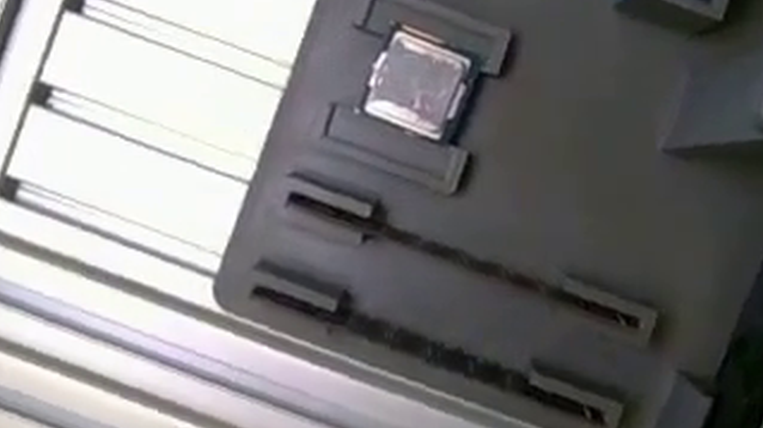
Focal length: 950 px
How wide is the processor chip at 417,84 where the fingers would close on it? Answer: Something like 35 millimetres.
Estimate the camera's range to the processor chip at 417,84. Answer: The processor chip at 417,84 sits about 348 millimetres away.
